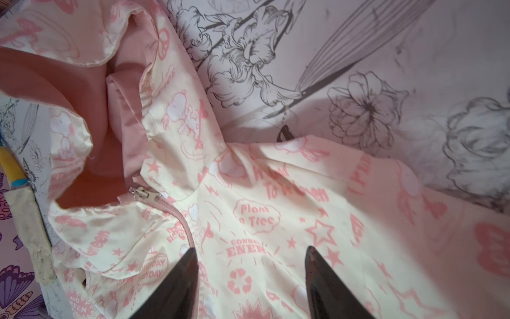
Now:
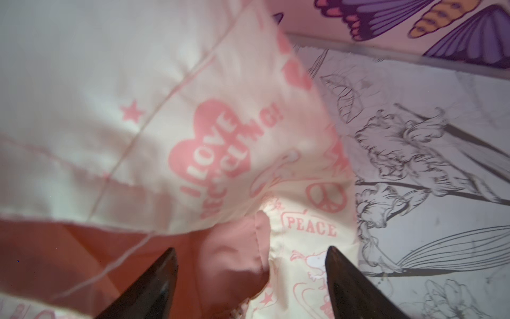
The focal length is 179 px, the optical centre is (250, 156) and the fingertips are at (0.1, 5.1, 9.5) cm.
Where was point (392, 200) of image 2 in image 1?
[274, 21]
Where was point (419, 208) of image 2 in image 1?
[303, 11]
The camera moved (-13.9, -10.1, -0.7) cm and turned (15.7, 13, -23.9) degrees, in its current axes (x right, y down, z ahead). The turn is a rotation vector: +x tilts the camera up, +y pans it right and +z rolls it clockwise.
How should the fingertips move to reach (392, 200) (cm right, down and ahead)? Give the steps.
In image 1: (274, 21)
Lens distortion: small
With the camera's turn undone = (274, 21) rotated by (-15.7, -13, 23.9) degrees = (269, 97)
Parallax in x = 269 - 392 = -123 px
Pixels from centre = 269 - 250 = 19 px
Depth = (focal length * move right - pixels from centre * move ahead) / parallax = (179 * (-13.9) - 19 * (-0.7)) / (-123) = (-2488.1 - (-13.3)) / (-123) = -2474.8 / (-123) = 20.1 cm
Right of the camera: about 15.9 cm
Down from the camera: about 4.6 cm
From the fingertips = (right, down, depth) - fingertips = (15.9, 4.6, 20.1) - (0.1, 5.1, 9.5) = (15.8, -0.5, 10.6) cm
Would closing now pinch that exact spot? no
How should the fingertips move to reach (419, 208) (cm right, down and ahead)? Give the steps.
In image 1: (303, 11)
Lens distortion: small
With the camera's turn undone = (303, 11) rotated by (-15.7, -13, 23.9) degrees = (292, 102)
Parallax in x = 292 - 419 = -127 px
Pixels from centre = 292 - 250 = 42 px
Depth = (focal length * move right - pixels from centre * move ahead) / parallax = (179 * (-13.9) - 42 * (-0.7)) / (-127) = (-2488.1 - (-29.4)) / (-127) = -2458.7 / (-127) = 19.4 cm
Right of the camera: about 18.3 cm
Down from the camera: about 5.2 cm
From the fingertips = (right, down, depth) - fingertips = (18.3, 5.2, 19.4) - (0.1, 5.1, 9.5) = (18.2, 0.1, 9.9) cm
Would closing now pinch that exact spot? no
